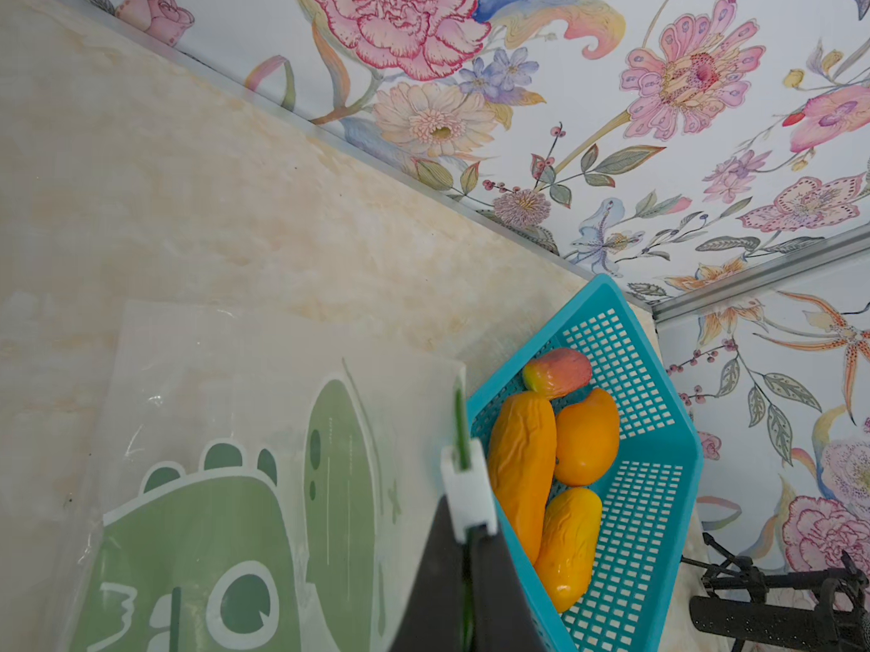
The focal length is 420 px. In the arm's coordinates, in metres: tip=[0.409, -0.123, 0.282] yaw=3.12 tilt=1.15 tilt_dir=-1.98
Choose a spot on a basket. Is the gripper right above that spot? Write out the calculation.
Basket: pixel (612, 626)
Where the gripper would land: (196, 541)
Gap right in the image ≈ 0.348 m
Gap up in the image ≈ -0.060 m
Image right, in the arm's axes = (cos(yaw), sin(yaw)) = (cos(3.12), sin(3.12)) = (-1.000, 0.022)
Image up, in the arm's axes = (-sin(yaw), cos(yaw)) = (-0.022, -1.000)
Move = gap right * image right + gap up * image up = 0.348 * (-1.000, 0.022) + (-0.060) * (-0.022, -1.000) = (-0.347, 0.068) m
Goal = tip + move = (0.409, -0.123) + (-0.347, 0.068) = (0.062, -0.055) m
Length of the move = sqrt((-0.347)^2 + 0.068^2) = 0.354 m
Lined up (within 0.02 m)? 0.354 >= 0.02, so no
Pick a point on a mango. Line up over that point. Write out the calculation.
Mango: pixel (557, 373)
Where the gripper would land: (196, 541)
Gap right in the image ≈ 0.325 m
Gap up in the image ≈ 0.166 m
Image right, in the arm's axes = (cos(yaw), sin(yaw)) = (cos(3.12), sin(3.12)) = (-1.000, 0.022)
Image up, in the arm's axes = (-sin(yaw), cos(yaw)) = (-0.022, -1.000)
Move = gap right * image right + gap up * image up = 0.325 * (-1.000, 0.022) + 0.166 * (-0.022, -1.000) = (-0.329, -0.159) m
Goal = tip + move = (0.409, -0.123) + (-0.329, -0.159) = (0.080, -0.282) m
Length of the move = sqrt((-0.329)^2 + (-0.159)^2) = 0.365 m
Already lined up (within 0.02 m)? 0.365 >= 0.02, so no
